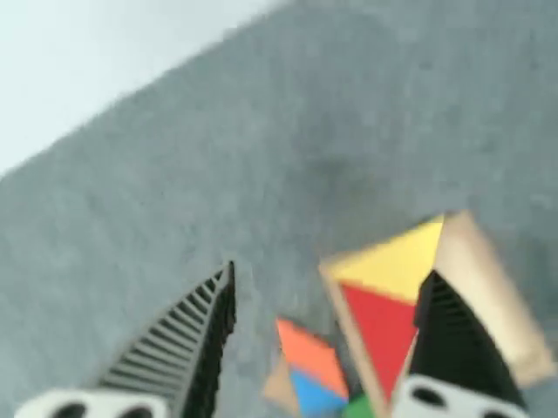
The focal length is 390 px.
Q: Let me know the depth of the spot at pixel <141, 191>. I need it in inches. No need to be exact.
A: 13
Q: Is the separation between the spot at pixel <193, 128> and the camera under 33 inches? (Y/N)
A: Y.
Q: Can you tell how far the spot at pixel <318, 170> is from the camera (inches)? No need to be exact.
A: 13
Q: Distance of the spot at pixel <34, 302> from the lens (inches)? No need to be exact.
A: 13
